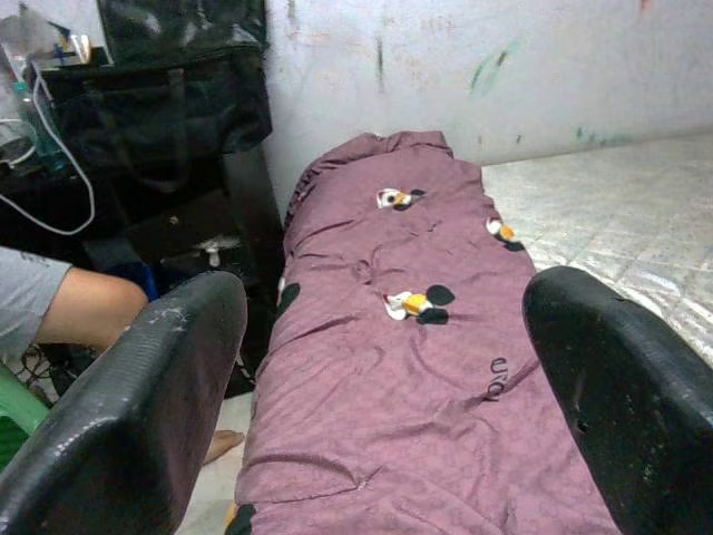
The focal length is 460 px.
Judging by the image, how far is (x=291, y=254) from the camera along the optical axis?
3.379 feet

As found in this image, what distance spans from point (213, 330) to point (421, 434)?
473 mm

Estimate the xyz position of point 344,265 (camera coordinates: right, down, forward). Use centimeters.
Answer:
(-2.9, -0.6, 88.7)

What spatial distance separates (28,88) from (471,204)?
3.529 ft

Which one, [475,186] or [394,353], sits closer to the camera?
[394,353]

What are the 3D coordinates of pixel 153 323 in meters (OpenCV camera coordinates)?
(-0.032, 0.009, 0.071)

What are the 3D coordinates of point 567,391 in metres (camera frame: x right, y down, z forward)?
(0.039, 0.023, 0.085)

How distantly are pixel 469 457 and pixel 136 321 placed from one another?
473mm

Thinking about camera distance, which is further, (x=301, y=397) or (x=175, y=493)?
(x=301, y=397)

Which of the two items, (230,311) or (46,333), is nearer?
(230,311)

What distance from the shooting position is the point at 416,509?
0.428 m

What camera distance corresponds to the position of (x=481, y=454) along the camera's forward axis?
18.89 inches

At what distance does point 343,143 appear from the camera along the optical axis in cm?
132.0

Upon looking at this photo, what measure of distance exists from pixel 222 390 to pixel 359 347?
1.947ft

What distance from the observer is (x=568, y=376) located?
85 mm

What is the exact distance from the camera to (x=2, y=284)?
0.730 meters

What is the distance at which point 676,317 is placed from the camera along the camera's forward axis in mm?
646

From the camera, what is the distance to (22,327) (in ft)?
2.432

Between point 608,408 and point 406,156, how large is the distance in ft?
3.956

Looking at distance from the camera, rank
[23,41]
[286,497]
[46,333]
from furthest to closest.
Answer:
1. [23,41]
2. [46,333]
3. [286,497]

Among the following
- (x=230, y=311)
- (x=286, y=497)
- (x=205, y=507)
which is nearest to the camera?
(x=230, y=311)

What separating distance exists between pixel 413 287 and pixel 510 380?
0.882 feet

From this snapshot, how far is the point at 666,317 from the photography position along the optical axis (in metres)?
0.648
